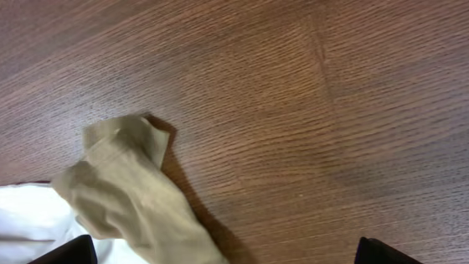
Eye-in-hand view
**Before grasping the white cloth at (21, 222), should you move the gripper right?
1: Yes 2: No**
2

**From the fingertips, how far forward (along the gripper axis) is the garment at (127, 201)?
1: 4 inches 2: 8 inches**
1

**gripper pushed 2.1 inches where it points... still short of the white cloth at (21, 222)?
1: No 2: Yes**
2

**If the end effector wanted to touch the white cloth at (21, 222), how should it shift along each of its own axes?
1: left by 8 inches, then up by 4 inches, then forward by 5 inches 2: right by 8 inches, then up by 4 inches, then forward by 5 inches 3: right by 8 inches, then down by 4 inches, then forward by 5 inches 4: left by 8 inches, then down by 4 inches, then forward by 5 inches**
4

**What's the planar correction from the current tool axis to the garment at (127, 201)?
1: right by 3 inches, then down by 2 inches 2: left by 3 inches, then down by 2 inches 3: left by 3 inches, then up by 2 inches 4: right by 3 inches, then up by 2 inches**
2

